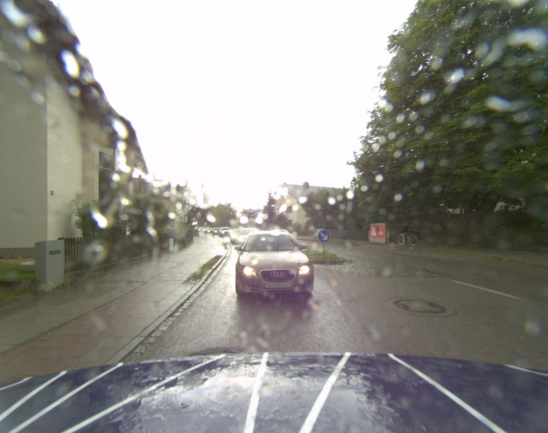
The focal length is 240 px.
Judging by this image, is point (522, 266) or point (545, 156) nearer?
point (522, 266)

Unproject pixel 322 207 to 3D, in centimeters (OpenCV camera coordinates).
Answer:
(544, -96, 2761)

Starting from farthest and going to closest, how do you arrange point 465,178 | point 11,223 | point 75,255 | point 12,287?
1. point 465,178
2. point 11,223
3. point 75,255
4. point 12,287

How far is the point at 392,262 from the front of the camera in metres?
10.6

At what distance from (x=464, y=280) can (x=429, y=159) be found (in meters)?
7.06

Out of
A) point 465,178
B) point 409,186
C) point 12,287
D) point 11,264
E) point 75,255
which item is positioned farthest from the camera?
point 409,186

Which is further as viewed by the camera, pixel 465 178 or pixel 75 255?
pixel 465 178

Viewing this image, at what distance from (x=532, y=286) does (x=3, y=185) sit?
1633cm

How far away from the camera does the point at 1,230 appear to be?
8.13 m

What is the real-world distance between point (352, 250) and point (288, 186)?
113ft

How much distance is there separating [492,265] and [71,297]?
13.4 m

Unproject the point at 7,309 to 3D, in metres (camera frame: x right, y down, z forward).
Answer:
(-5.19, 1.80, 4.45)

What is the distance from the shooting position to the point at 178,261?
1072 centimetres

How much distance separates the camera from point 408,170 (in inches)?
492

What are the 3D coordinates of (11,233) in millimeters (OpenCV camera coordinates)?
(-9260, 595, 8226)

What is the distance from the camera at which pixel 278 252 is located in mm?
6643

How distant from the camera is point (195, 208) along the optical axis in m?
53.1

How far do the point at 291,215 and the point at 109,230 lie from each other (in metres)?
37.7

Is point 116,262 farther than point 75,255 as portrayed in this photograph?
Yes

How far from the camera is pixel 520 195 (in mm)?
10490

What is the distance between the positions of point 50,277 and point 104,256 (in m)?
2.01

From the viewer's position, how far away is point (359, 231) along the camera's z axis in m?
22.6

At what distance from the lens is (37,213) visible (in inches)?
336
